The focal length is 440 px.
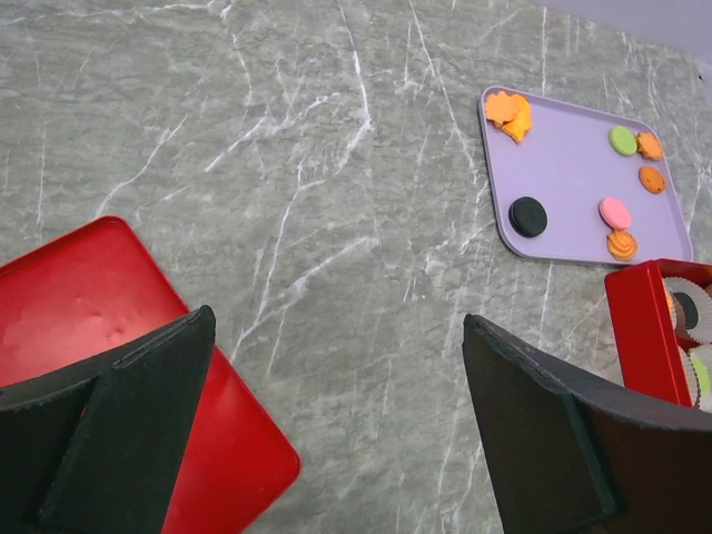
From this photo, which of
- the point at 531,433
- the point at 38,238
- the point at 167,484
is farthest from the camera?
the point at 38,238

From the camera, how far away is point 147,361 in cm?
10.3

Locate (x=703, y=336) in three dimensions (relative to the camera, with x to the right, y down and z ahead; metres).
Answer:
(0.417, 0.079, 0.514)

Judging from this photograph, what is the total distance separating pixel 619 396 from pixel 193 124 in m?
0.397

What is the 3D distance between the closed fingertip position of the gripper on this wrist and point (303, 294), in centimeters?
23.2

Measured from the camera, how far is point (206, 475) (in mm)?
309

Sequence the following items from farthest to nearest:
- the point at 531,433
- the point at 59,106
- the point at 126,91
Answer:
the point at 126,91, the point at 59,106, the point at 531,433

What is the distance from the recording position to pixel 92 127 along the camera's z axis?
1.173ft

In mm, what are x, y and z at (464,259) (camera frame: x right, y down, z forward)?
(113, -11, 448)

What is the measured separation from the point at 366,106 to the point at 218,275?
24.3 centimetres

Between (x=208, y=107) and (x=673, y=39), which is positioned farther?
(x=673, y=39)

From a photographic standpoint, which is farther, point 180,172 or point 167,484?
point 180,172

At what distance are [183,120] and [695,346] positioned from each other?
59.6 cm

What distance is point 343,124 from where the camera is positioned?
44.7cm

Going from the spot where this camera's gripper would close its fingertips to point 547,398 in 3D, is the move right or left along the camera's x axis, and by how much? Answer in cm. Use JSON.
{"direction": "right", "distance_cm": 4.4}

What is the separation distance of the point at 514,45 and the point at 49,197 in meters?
0.574

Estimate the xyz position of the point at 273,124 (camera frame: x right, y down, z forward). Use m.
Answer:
(-0.078, -0.140, 0.418)

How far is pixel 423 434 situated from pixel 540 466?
1.012 feet

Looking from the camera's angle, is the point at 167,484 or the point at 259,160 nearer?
the point at 167,484

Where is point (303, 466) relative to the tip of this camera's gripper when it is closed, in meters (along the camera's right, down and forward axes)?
(-0.034, 0.135, 0.187)

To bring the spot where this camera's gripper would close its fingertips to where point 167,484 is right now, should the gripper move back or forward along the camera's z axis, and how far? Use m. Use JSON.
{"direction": "back", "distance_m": 0.035}

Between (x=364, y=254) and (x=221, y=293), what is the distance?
0.134 meters

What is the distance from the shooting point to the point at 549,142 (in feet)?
1.786

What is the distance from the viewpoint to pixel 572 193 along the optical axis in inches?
20.96

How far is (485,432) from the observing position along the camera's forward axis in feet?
0.405

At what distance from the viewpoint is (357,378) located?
1.220ft

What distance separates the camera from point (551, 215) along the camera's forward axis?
0.508m
